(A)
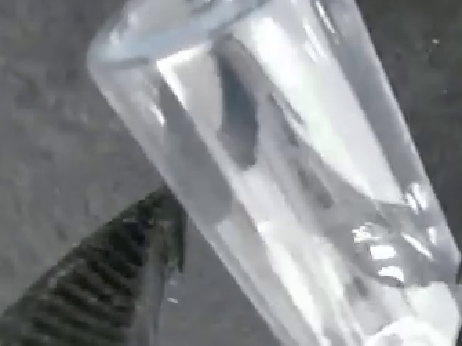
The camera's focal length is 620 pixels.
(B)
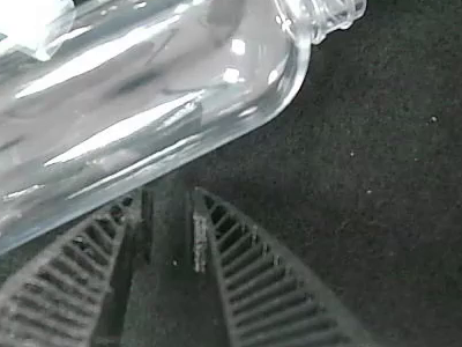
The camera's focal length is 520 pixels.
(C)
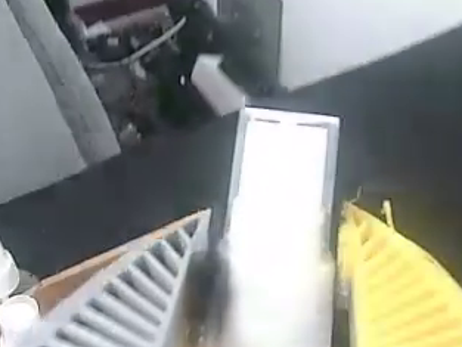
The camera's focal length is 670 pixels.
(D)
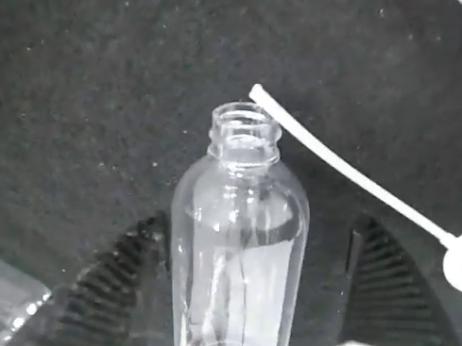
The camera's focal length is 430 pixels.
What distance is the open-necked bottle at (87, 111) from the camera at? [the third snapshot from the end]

12.1 cm.

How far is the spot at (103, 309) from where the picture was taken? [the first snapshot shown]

10.0 cm.

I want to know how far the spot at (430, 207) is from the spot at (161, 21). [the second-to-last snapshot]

149.5 cm.

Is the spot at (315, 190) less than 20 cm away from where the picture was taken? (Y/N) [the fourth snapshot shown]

Y.

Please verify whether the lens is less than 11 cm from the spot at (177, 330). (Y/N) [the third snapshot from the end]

N.

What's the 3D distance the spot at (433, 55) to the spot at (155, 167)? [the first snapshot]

6.5 cm.

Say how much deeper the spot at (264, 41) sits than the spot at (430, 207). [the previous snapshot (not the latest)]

102.5 cm.

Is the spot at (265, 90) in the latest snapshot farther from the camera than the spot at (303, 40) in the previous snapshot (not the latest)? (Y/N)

N.

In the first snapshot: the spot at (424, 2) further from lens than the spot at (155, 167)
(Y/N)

N.

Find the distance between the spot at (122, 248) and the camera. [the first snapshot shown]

11.2 cm.

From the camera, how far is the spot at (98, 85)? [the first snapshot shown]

12.9 cm.

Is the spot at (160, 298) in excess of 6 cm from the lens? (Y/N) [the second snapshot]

Y.

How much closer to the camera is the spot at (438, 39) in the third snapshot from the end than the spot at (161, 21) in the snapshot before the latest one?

179.6 cm.

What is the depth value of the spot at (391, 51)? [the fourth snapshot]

12.6 cm.

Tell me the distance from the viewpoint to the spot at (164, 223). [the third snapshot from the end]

14.0 cm.

